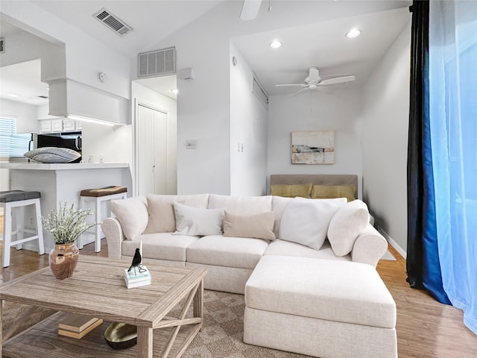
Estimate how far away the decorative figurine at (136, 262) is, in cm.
147.1
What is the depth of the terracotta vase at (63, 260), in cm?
147.3
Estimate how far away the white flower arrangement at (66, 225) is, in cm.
149.4
